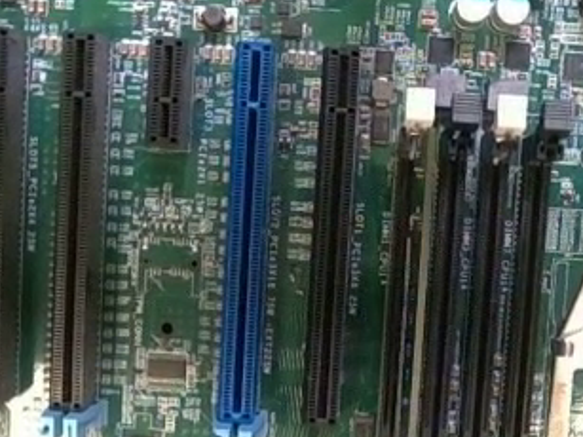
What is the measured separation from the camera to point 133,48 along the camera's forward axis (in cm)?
18.6

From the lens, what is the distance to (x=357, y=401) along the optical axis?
183 millimetres

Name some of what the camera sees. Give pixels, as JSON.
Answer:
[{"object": "ram", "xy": [420, 291]}]

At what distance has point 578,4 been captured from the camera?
0.594ft

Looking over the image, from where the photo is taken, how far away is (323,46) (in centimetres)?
18.4

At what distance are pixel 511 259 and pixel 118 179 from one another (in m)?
0.10

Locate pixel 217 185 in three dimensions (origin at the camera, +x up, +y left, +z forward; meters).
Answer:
(0.008, 0.018, 0.185)

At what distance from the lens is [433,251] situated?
179 millimetres

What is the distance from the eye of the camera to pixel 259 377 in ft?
0.60

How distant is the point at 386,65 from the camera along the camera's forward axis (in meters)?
0.18

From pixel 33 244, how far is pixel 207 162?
0.05 meters

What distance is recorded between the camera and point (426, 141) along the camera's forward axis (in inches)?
7.00

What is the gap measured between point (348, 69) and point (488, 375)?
81 millimetres

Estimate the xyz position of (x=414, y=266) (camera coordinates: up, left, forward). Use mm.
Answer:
(-12, -30, 181)

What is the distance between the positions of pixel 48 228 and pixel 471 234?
103mm
